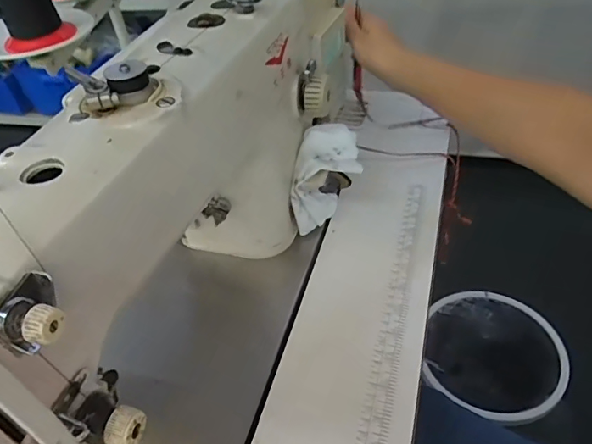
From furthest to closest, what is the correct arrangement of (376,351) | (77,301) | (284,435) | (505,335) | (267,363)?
1. (505,335)
2. (267,363)
3. (376,351)
4. (284,435)
5. (77,301)

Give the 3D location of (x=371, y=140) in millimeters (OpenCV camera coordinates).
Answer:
(100, -109, 637)

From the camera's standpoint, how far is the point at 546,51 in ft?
4.77

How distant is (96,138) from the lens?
25.9 centimetres

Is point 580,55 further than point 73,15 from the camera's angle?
Yes

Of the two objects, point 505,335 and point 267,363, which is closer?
point 267,363

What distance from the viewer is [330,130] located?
1.549 feet

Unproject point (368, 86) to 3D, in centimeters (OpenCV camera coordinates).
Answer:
(10.4, -19.6, 68.9)

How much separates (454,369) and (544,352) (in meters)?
0.22

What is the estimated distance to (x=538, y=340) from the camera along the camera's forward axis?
979 millimetres

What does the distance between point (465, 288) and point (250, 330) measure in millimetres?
682

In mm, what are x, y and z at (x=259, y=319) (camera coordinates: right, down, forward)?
(-36, 96, 467)

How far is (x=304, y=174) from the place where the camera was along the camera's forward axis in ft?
1.49

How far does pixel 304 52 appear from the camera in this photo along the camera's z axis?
1.434ft

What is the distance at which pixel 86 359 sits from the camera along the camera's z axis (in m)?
0.24

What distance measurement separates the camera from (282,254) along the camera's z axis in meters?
0.50

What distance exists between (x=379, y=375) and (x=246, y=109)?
234 mm

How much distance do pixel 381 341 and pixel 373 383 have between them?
39 millimetres

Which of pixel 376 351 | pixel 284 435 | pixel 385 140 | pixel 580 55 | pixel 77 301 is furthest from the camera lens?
pixel 580 55

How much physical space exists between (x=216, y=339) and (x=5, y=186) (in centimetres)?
25.9

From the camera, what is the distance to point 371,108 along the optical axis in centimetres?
71.7

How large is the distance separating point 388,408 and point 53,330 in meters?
0.26

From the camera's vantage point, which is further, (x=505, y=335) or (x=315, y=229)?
(x=505, y=335)
